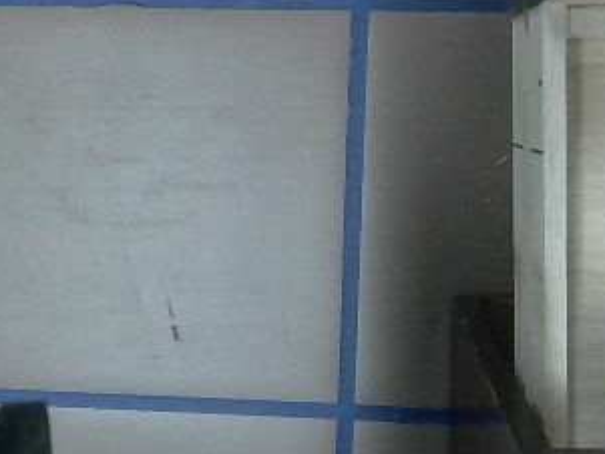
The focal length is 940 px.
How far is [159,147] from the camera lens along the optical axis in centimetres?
53.1

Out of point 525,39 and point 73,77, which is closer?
point 525,39

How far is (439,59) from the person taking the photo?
0.515 m

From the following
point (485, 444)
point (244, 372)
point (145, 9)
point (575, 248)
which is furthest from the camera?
point (244, 372)

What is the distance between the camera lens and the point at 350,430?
56.2 cm

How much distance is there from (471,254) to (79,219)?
226 mm

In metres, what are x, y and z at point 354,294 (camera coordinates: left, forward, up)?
(-0.030, 0.545, -0.038)

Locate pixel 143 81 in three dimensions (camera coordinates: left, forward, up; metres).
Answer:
(0.090, 0.524, 0.082)

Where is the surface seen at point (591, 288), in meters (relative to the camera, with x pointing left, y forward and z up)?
(-0.124, 0.410, -0.026)

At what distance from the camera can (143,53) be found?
52.1 centimetres

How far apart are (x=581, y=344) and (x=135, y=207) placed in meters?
0.258

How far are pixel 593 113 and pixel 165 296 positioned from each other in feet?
0.876

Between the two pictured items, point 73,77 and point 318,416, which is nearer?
point 73,77

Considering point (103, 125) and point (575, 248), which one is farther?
point (103, 125)

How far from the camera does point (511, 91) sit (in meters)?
0.517

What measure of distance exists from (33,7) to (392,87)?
20.6 cm

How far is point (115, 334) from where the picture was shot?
55.6 centimetres

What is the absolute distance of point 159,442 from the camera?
1.866 ft

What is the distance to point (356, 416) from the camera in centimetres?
56.0

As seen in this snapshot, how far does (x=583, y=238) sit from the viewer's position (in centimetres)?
40.7

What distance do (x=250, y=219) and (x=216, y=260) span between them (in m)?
0.031

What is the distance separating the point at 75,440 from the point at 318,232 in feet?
0.644

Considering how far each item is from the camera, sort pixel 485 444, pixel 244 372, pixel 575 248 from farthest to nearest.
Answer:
1. pixel 244 372
2. pixel 485 444
3. pixel 575 248
